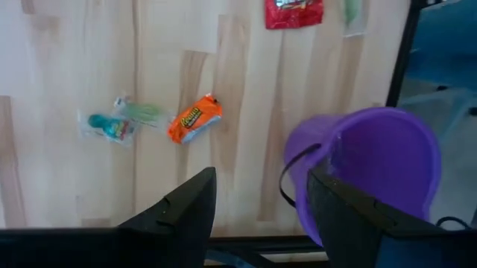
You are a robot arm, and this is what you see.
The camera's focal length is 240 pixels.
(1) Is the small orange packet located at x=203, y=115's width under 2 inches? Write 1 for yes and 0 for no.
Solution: 1
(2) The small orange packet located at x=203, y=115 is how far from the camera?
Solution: 319 millimeters.
